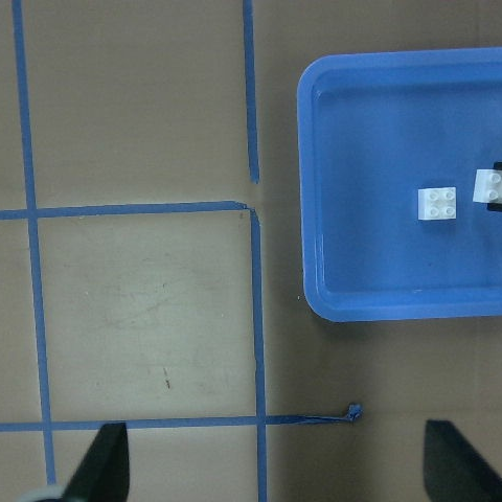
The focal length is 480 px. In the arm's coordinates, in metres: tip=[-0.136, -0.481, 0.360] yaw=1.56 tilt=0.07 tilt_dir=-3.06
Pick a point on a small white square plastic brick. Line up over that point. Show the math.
Small white square plastic brick: pixel (437, 203)
Spot straight below the gripper: (257, 289)
Offset right in the picture ≈ 0.185 m
Offset up in the picture ≈ 0.088 m
Picture right, in the arm's axes = (cos(yaw), sin(yaw)) = (cos(1.56), sin(1.56)) = (0.011, 1.000)
Picture up, in the arm's axes = (-sin(yaw), cos(yaw)) = (-1.000, 0.011)
Move = offset right · picture right + offset up · picture up = 0.185 · (0.011, 1.000) + 0.088 · (-1.000, 0.011) = (-0.086, 0.186) m
Goal = tip + move = (-0.136, -0.481) + (-0.086, 0.186) = (-0.222, -0.295) m
Length of the move = √((-0.086)² + 0.186²) = 0.205 m
Lined up to begin with (within 0.02 m)? 0.205 ≥ 0.02, so no
